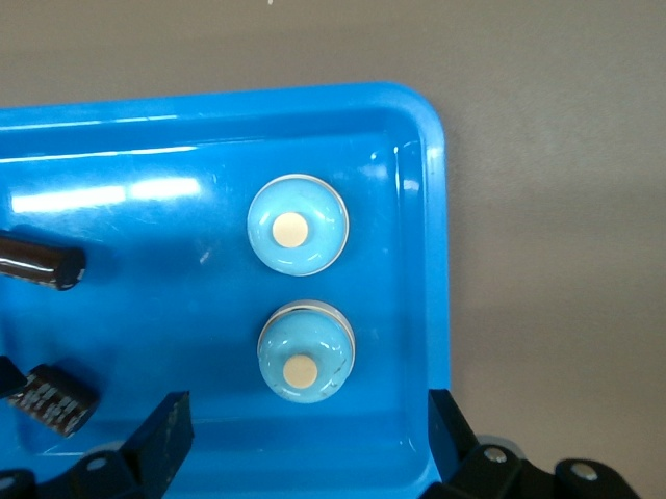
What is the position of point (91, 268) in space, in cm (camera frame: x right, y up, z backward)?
(-16.9, -1.2, -27.7)

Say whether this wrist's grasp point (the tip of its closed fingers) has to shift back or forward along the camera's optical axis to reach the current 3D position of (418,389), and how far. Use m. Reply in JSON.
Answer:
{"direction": "forward", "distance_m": 0.095}

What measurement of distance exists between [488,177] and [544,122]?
0.05 meters

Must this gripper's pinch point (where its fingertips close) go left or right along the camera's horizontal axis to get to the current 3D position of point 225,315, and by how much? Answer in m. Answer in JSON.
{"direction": "left", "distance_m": 0.065}

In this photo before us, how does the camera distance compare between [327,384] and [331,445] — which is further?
[331,445]

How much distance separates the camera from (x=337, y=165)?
0.26 m

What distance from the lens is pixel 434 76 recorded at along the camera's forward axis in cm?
25.3

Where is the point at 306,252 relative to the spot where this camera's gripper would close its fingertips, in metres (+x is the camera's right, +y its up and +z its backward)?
(-0.006, 0.059, -0.069)

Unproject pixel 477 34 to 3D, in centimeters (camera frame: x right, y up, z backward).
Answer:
(8.8, 13.5, -24.8)

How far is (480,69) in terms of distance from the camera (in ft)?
0.82

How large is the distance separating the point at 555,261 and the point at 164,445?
0.817ft

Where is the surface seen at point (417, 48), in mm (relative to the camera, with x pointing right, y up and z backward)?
(52, 127, -251)

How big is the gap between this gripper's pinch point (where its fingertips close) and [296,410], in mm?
133

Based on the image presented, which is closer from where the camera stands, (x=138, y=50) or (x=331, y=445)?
(x=138, y=50)

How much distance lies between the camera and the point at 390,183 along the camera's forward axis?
10.23 inches

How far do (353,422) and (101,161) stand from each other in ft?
0.81

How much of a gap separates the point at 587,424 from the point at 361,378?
0.16m

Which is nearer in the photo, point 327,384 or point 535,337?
point 327,384

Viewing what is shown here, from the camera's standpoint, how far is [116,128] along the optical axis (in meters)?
0.23

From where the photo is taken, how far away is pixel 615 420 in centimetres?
27.7

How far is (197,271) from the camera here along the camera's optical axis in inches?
10.80

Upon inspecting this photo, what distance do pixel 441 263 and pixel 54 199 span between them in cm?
25.9

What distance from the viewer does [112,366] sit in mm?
287

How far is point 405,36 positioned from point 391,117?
0.197 feet

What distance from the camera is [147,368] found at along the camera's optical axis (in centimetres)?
28.6
